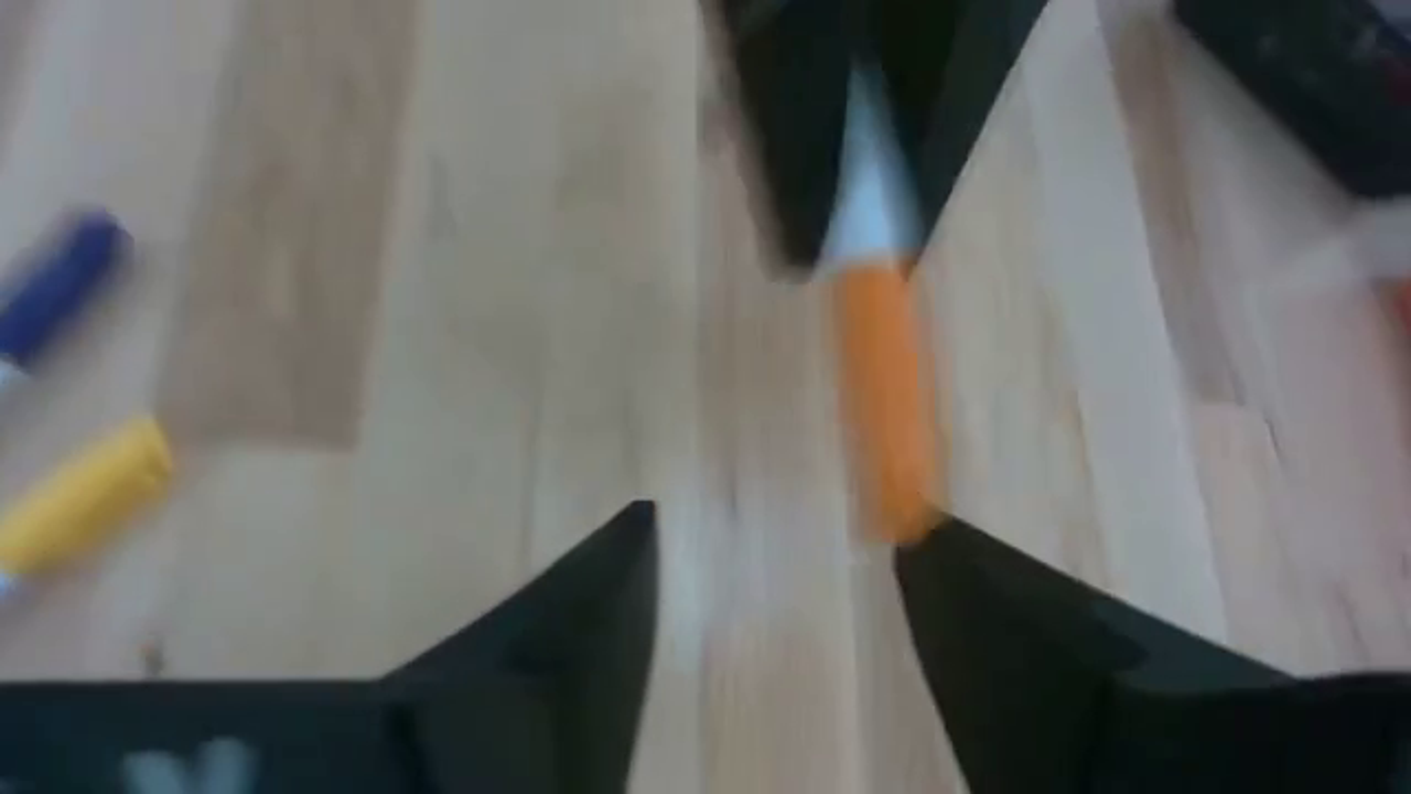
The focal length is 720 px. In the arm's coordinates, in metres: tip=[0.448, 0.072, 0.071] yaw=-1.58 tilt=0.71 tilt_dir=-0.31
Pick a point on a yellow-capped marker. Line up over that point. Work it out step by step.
Yellow-capped marker: at (76, 508)
Where the gripper would land: (670, 568)
Offset right in the image ≈ -0.129 m
Offset up in the image ≈ 0.008 m
Image right, in the arm's axes = (cos(yaw), sin(yaw)) = (cos(-1.58), sin(-1.58)) = (-0.009, -1.000)
Image up, in the arm's axes = (-sin(yaw), cos(yaw)) = (1.000, -0.009)
Move = offset right × image right + offset up × image up = -0.129 × (-0.009, -1.000) + 0.008 × (1.000, -0.009) = (0.009, 0.129) m
Target = tip + move = (0.448, 0.072) + (0.009, 0.129) = (0.457, 0.201) m
Length of the move = √(0.009² + 0.129²) = 0.129 m
Lined up before the move (within 0.02 m)? 0.129 ≥ 0.02, so no
